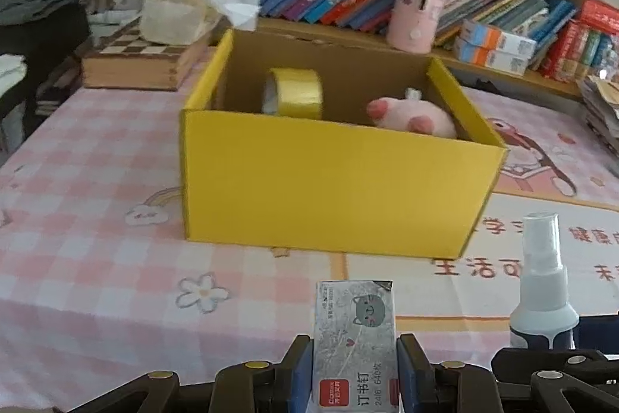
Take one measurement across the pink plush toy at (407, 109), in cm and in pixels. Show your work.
True span ≈ 7.7 cm
Opposite edges: (368, 104), (449, 116)
Apparent span = sqrt((449 - 368)^2 + (116 - 104)^2) = 82 px
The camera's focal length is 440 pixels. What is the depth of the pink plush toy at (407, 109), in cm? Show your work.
Distance = focal length * true span / apparent span = 440 * 7.7 / 82 = 41.3 cm
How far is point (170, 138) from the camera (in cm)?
45.4
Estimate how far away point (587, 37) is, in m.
0.866
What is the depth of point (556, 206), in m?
0.521
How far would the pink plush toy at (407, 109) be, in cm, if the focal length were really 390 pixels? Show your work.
Distance = focal length * true span / apparent span = 390 * 7.7 / 82 = 36.6 cm
